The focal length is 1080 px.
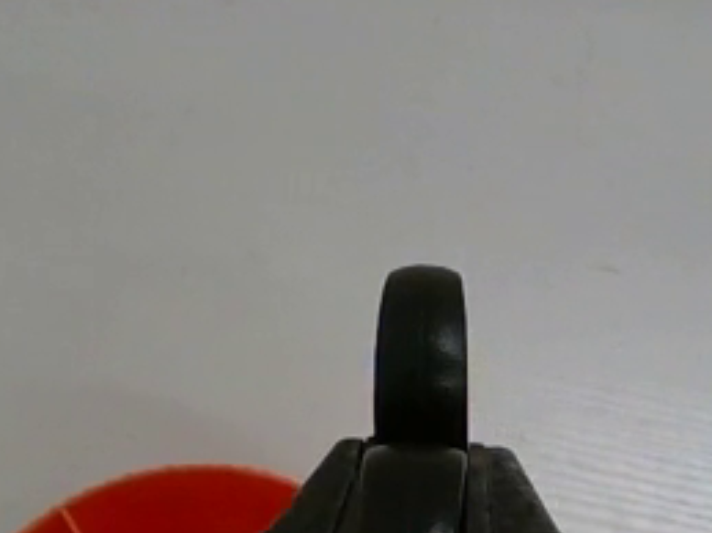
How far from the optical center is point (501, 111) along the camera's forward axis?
0.492 metres

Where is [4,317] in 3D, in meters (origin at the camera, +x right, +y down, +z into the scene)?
(-0.138, 0.021, 0.441)

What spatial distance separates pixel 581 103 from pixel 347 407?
183 mm

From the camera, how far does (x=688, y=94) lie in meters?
0.500

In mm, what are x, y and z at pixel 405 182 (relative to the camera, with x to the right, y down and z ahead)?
(23, -36, 474)

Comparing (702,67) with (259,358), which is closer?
(259,358)

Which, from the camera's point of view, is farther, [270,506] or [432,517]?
[270,506]

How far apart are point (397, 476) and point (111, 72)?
41.1cm

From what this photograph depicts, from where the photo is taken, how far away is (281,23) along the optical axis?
0.508 m

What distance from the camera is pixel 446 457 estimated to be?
11.5 centimetres

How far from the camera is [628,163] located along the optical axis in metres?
0.483

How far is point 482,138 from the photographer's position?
0.485 meters

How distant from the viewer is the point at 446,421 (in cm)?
11.8

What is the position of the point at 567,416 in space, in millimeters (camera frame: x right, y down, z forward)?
(87, 61, 430)

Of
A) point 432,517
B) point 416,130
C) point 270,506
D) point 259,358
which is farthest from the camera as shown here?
point 416,130

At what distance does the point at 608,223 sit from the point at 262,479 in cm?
21.8

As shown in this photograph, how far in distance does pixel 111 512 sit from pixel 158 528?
1.8 centimetres

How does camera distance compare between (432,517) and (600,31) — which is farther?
(600,31)

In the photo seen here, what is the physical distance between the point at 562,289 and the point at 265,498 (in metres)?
0.183

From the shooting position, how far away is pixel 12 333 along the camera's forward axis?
43.8 centimetres

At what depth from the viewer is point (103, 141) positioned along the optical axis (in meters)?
0.477

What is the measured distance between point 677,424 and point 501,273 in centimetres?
9.7

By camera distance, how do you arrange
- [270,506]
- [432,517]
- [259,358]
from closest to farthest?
[432,517], [270,506], [259,358]
